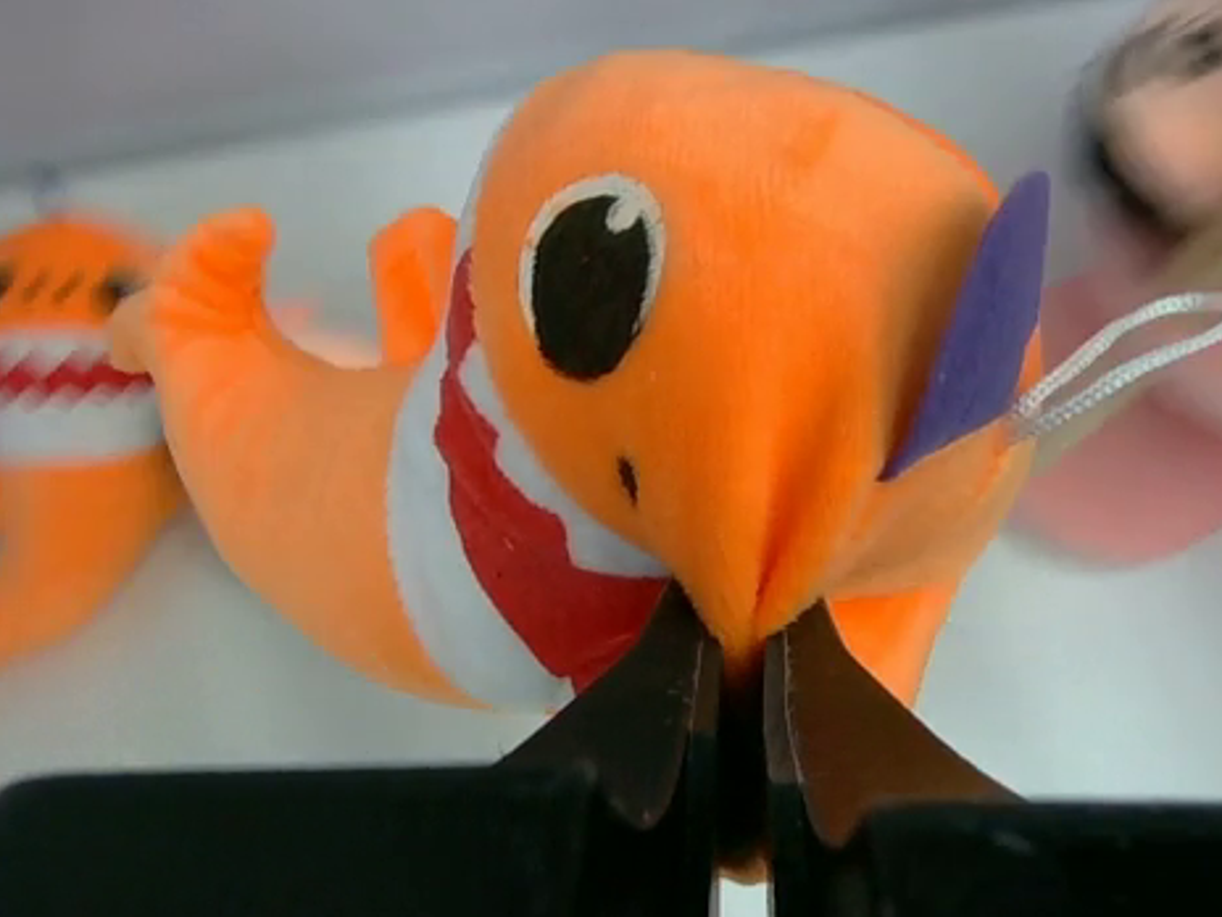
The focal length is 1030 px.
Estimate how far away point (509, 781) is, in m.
0.035
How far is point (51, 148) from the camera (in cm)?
58.2
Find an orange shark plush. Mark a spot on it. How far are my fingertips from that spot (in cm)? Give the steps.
Where the fingertips would meet: at (744, 590), depth ≈ 14.9 cm
Orange shark plush: at (72, 494), depth ≈ 45.0 cm
Ahead = object depth - fingertip depth = 45.0 - 14.9 = 30.1 cm
Right of the fingertips ≈ -29.5 cm
Down from the fingertips ≈ -0.3 cm
Total distance = √(ahead² + right² + down²) = √(30.1² + (-29.5)² + (-0.3)²) = 42.1 cm
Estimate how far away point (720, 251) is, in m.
0.113
